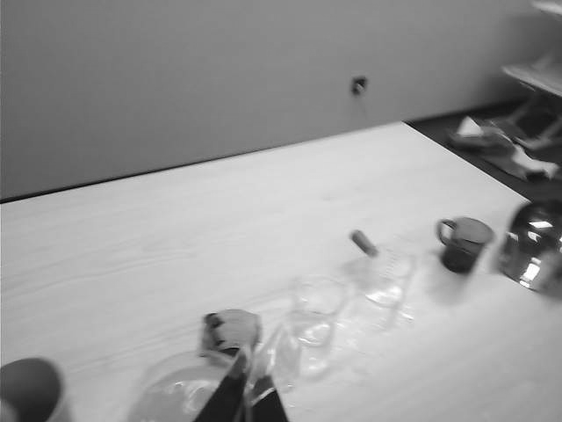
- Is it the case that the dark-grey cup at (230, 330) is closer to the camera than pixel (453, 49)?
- Yes
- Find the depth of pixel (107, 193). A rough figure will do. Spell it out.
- Sixty-six centimetres
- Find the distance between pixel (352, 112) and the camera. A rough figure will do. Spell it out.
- Two hundred twenty-three centimetres
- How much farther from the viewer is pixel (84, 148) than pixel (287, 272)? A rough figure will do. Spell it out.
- One hundred six centimetres
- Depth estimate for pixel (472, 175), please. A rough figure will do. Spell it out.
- Seventy-eight centimetres
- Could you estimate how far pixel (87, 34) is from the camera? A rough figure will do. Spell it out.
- One hundred thirty-seven centimetres
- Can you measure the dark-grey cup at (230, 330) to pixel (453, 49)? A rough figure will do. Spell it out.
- Two hundred thirty-five centimetres
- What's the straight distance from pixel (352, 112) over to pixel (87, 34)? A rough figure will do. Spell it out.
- One hundred thirty-five centimetres
